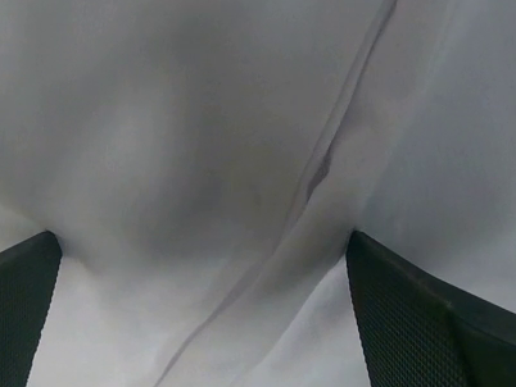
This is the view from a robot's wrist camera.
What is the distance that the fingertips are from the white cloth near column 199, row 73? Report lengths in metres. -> 0.053 metres
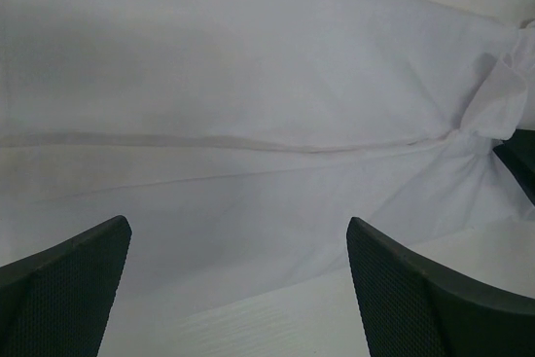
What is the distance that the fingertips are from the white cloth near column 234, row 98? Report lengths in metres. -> 0.107 metres
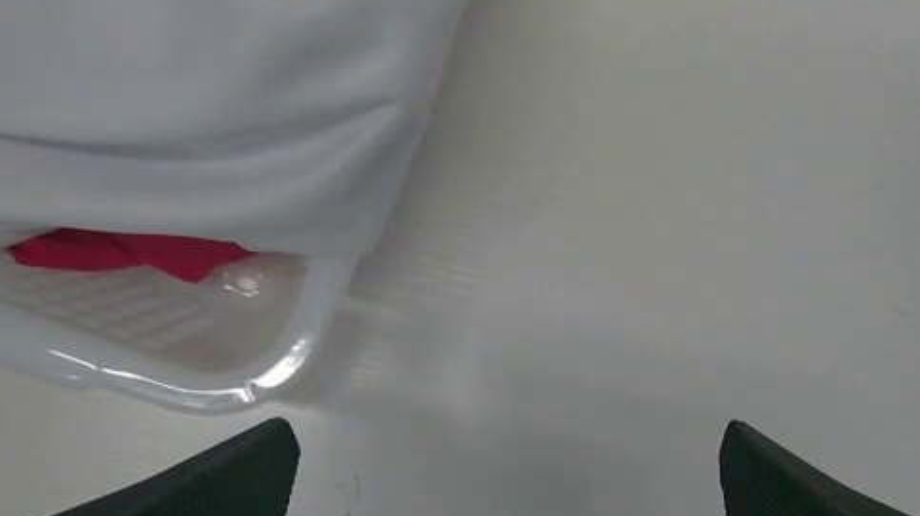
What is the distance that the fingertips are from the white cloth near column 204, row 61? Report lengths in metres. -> 0.160 metres
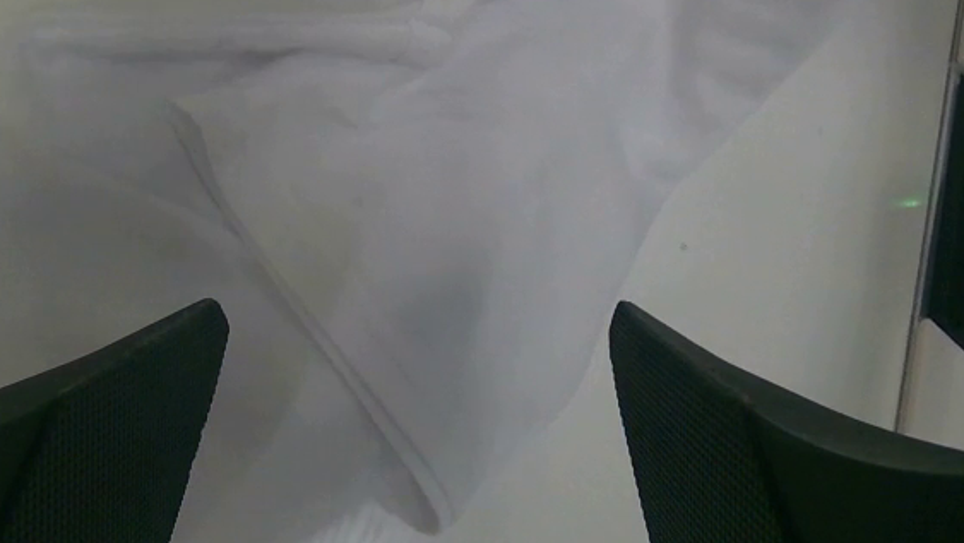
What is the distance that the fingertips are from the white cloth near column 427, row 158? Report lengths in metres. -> 0.110 metres
